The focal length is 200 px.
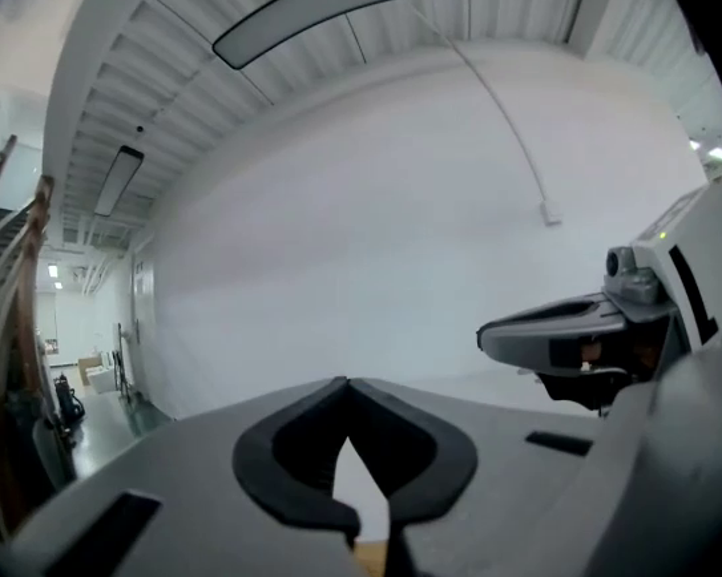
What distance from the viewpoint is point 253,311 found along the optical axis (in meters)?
1.12

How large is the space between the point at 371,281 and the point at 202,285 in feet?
4.39

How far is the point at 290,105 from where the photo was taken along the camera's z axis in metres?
1.09

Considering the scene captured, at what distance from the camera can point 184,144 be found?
1189 millimetres

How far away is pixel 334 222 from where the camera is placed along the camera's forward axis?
0.96 m

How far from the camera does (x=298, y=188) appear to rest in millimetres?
1033

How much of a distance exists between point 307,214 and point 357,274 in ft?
1.42

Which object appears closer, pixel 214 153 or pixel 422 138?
pixel 422 138

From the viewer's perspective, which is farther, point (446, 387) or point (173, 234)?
point (173, 234)

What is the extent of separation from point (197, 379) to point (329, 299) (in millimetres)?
1505

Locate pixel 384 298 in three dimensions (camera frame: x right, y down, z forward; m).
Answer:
(0.106, 0.044, 0.879)

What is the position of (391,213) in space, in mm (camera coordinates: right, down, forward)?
(142, -342, 876)

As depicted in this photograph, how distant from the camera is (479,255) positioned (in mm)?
763

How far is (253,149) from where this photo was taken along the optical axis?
46.09 inches

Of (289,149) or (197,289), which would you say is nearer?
(289,149)

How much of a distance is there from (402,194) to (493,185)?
1.361 ft

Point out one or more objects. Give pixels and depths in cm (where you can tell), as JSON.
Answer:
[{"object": "long ceiling light", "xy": [350, 0]}, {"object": "plain white wall", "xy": [361, 210], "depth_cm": 92.0}]

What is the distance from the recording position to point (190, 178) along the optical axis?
145.9 centimetres
